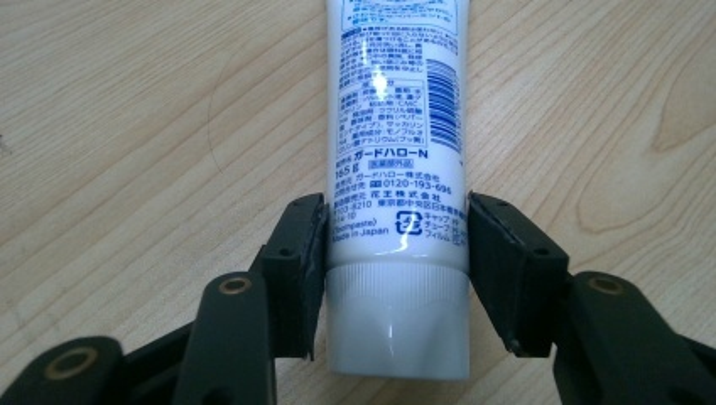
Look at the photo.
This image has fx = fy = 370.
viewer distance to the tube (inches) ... 3.0
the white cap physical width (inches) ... 1.2
